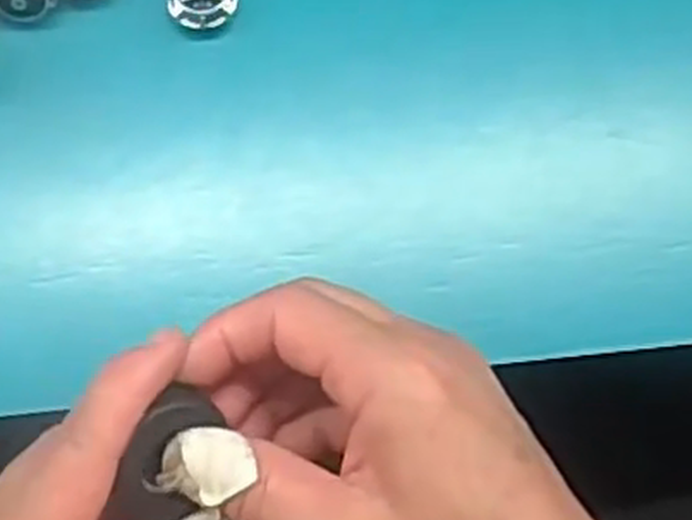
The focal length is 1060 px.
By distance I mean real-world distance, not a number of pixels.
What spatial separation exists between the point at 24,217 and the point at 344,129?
0.379 ft

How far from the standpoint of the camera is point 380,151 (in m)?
0.374

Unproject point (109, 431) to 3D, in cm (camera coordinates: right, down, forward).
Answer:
(-6.2, 4.5, 27.8)

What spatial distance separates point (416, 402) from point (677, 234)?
14.2 centimetres

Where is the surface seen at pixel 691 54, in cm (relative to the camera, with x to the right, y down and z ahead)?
(12.3, -7.5, 39.7)

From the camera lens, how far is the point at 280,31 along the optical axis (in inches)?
14.96

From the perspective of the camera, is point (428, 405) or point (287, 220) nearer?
point (428, 405)

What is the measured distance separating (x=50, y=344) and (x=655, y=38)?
0.241 meters

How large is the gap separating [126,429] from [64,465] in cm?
1.9

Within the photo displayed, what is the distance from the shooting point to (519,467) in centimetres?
27.9

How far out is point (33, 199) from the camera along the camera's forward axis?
1.171ft

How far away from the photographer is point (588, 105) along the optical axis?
0.386 metres

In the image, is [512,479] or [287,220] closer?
[512,479]

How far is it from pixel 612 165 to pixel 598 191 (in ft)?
0.036

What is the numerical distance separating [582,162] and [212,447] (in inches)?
6.60

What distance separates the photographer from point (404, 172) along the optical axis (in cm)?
37.2

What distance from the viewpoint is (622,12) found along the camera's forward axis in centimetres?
40.0

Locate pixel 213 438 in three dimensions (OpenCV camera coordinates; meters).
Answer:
(-0.037, 0.048, 0.295)

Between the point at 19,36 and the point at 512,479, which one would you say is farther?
the point at 19,36

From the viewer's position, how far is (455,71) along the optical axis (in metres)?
0.386

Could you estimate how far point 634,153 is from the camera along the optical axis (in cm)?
38.1
